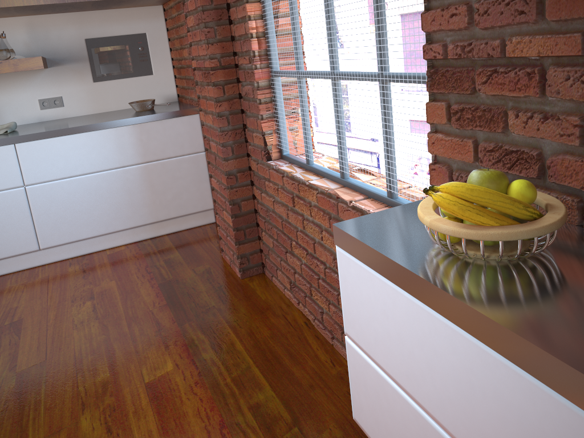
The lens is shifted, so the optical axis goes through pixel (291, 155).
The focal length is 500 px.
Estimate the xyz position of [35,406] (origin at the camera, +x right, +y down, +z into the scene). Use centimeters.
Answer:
(-98, 96, 192)

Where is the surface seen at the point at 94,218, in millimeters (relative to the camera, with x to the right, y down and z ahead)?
(-1323, 417, 3360)

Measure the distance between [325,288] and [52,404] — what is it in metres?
1.14

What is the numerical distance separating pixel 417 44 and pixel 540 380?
5711 millimetres

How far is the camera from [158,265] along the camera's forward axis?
308 centimetres

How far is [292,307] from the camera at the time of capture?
2415 mm

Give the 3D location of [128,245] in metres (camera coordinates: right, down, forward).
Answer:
(-1.13, 0.62, 3.47)

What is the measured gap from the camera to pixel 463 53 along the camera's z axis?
1.08 m

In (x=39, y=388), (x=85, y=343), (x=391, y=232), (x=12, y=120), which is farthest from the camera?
(x=12, y=120)

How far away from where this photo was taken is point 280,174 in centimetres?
228

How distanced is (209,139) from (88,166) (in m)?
0.97

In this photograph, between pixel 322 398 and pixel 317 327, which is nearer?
pixel 322 398

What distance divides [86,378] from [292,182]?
1.16 m

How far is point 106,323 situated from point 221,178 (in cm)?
92

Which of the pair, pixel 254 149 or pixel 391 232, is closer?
pixel 391 232

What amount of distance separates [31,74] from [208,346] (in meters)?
2.61

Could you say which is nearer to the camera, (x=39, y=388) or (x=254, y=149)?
(x=39, y=388)

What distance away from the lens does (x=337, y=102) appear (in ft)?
5.99

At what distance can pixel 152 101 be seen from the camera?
368 cm

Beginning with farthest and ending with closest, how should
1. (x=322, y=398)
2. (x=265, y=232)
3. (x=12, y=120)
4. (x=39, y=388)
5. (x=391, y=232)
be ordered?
(x=12, y=120)
(x=265, y=232)
(x=39, y=388)
(x=322, y=398)
(x=391, y=232)

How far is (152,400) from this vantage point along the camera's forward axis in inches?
74.0

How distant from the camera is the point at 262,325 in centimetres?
229

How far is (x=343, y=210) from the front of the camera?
1755mm
